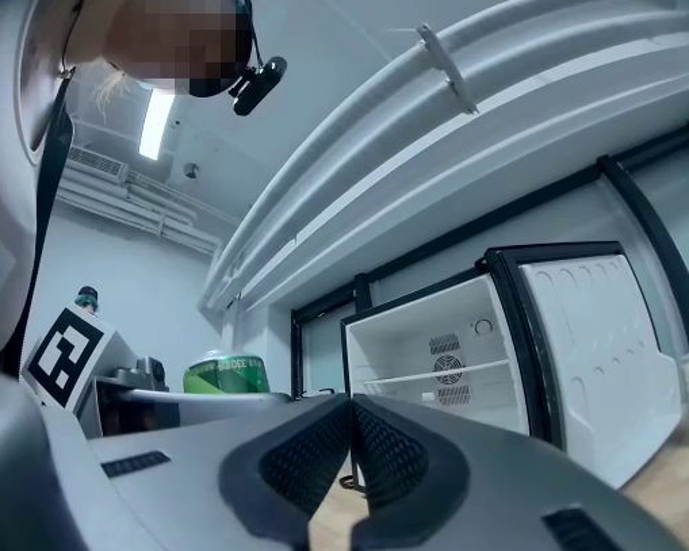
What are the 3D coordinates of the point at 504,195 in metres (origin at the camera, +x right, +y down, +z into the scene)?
(0.797, -0.424, 0.840)

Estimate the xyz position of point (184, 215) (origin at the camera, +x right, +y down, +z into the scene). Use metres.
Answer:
(-2.009, -0.785, 2.199)

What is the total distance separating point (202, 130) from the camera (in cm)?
170.5

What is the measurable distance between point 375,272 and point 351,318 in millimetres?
942

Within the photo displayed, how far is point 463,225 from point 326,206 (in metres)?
0.792

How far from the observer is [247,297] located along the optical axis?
7.078ft

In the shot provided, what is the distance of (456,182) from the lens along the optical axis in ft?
2.814

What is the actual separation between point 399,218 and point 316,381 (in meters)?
1.422

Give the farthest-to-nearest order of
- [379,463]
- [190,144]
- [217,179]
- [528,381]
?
[217,179]
[190,144]
[528,381]
[379,463]

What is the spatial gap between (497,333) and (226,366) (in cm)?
56.5

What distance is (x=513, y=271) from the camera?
0.834 feet

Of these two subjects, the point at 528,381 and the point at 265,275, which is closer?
the point at 528,381

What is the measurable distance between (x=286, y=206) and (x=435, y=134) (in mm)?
914

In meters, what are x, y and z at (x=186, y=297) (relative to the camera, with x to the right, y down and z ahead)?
(-1.927, 0.225, 2.136)

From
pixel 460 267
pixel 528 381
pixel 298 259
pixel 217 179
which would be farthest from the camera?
pixel 217 179

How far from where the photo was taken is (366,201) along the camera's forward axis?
1183 mm

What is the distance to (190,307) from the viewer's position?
2126 mm

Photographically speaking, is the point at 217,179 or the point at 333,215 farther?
the point at 217,179

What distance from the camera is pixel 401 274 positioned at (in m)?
1.329

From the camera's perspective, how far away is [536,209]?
804 millimetres

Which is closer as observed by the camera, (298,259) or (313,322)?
(298,259)

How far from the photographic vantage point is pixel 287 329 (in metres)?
1.904

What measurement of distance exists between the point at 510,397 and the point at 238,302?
2496mm
